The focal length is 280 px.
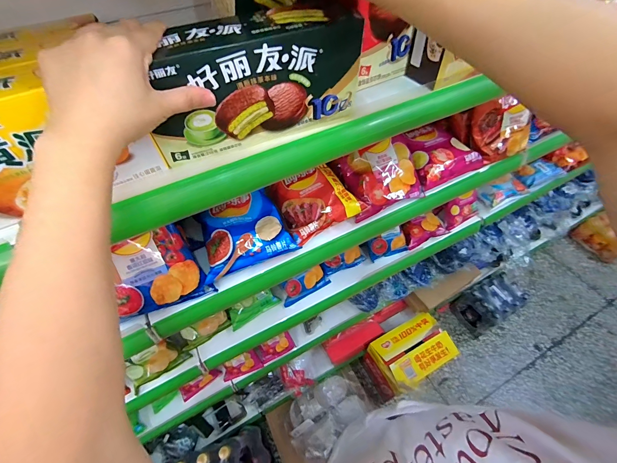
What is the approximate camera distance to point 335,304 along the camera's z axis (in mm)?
1034

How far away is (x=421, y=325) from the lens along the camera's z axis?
1.174m

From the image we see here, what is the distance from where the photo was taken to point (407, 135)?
2.155ft

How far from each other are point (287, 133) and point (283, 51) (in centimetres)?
9.3

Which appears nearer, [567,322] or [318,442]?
[318,442]

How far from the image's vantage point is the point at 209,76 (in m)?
0.262

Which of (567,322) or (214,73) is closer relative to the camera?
(214,73)

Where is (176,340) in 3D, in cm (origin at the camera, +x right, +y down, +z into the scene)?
(-31.2, 25.9, 67.1)

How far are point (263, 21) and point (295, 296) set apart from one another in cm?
58.0

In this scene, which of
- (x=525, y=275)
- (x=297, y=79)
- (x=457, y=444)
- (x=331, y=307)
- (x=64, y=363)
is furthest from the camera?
(x=525, y=275)

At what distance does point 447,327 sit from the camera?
1524mm

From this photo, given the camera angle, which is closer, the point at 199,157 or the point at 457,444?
the point at 457,444

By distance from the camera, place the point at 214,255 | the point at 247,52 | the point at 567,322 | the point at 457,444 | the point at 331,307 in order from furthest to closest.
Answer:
the point at 567,322 > the point at 331,307 > the point at 214,255 > the point at 247,52 > the point at 457,444

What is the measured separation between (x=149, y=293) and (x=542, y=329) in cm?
194.0

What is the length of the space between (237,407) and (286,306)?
2.240 ft

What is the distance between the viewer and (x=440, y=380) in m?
1.367

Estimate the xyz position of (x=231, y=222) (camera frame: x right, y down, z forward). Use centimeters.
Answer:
(-13.5, -1.6, 49.5)

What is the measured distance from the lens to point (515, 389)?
1.357 meters

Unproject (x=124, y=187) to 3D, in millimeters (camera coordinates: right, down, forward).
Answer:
(-198, -47, 307)

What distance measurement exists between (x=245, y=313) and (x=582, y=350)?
1808 millimetres

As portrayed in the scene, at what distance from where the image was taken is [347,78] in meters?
0.316

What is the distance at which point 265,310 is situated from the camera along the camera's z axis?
28.23 inches

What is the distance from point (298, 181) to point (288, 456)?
3.523ft
